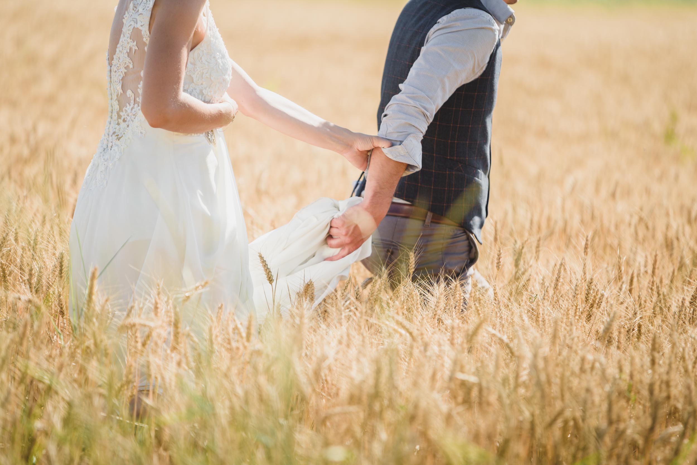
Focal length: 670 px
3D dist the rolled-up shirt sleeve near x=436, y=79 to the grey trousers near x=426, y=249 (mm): 470
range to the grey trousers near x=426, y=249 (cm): 183
